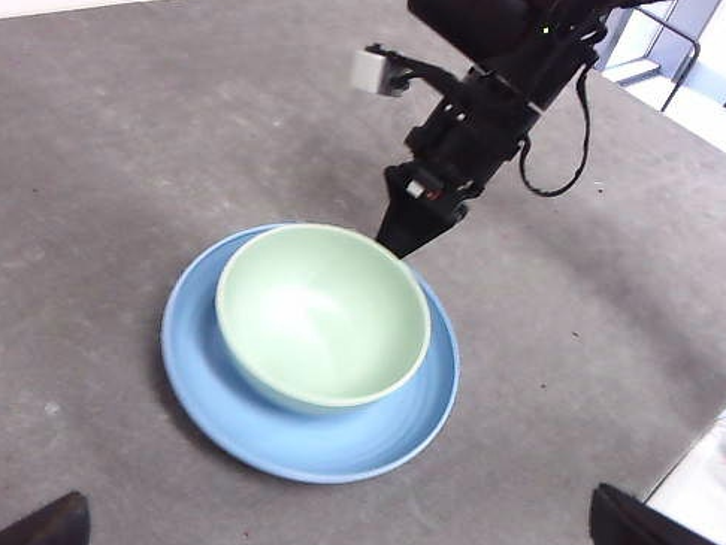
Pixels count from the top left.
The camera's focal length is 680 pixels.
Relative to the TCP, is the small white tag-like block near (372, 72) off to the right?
Yes.

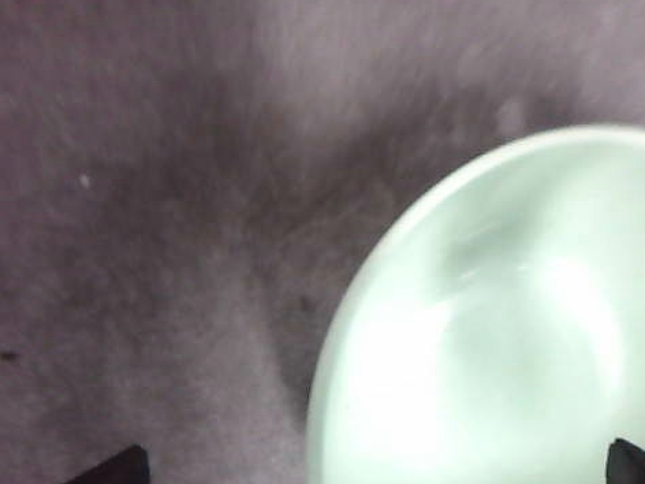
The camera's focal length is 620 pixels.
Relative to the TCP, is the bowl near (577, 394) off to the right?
Yes.

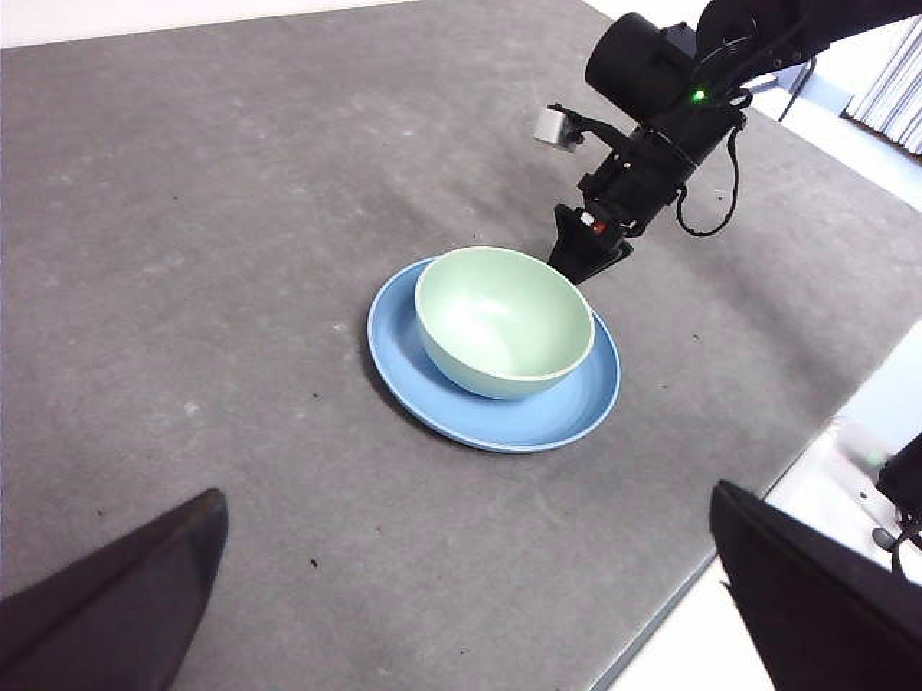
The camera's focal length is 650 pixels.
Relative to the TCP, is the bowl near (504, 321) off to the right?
Yes.

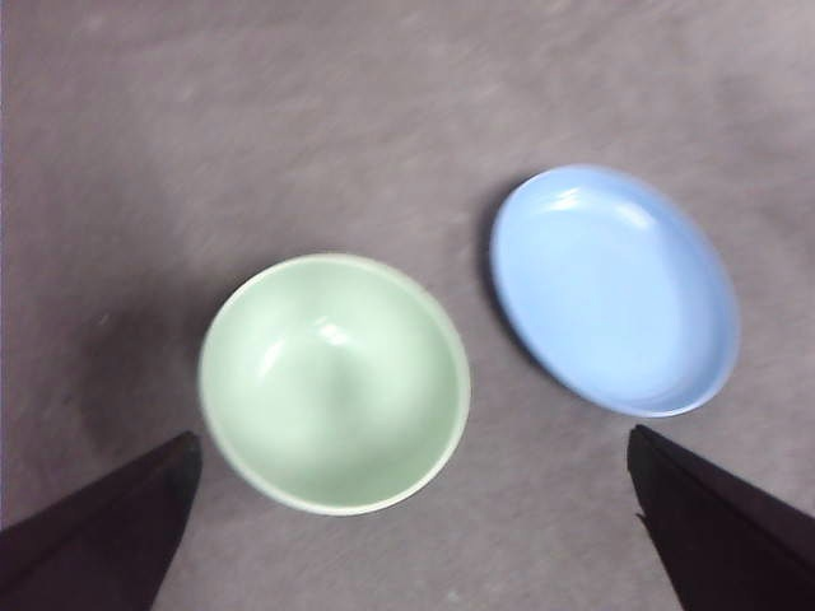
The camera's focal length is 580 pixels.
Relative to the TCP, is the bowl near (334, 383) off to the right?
No.

